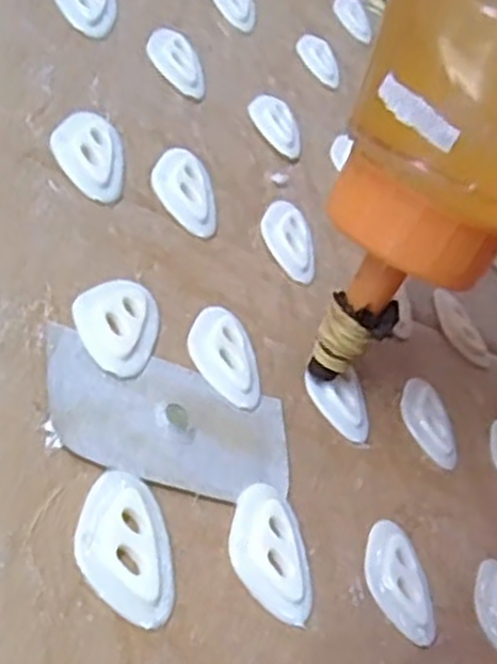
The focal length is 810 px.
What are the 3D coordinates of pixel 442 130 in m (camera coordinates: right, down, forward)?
(0.031, -0.032, 0.146)

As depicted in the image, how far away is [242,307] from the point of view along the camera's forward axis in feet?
0.615

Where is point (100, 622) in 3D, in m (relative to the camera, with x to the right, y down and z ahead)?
(-0.022, 0.044, 0.116)

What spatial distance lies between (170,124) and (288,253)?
4.4 centimetres

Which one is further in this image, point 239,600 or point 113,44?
point 113,44

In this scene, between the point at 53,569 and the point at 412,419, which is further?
the point at 412,419

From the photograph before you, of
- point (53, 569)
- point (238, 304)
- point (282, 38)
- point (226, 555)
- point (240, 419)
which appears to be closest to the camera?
point (53, 569)

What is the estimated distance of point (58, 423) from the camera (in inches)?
5.25

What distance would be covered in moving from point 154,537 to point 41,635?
0.088 ft

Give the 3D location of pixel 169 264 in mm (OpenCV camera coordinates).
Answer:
(-18, -14, 181)

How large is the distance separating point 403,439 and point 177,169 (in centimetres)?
8.3

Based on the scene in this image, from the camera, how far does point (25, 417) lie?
0.430ft

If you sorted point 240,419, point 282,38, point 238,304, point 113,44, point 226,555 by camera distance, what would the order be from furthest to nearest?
point 282,38 > point 113,44 > point 238,304 > point 240,419 > point 226,555

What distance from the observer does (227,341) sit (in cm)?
17.2

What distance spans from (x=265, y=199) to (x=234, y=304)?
1.74 inches

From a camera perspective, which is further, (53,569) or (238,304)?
(238,304)

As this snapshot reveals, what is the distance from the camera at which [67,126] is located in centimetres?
18.5

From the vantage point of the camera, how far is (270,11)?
291mm

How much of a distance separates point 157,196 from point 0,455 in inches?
3.38

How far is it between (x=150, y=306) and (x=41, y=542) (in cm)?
6.1

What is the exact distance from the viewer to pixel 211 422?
0.157 m

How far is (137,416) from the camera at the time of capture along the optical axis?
0.145m

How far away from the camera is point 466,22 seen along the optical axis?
0.480 ft
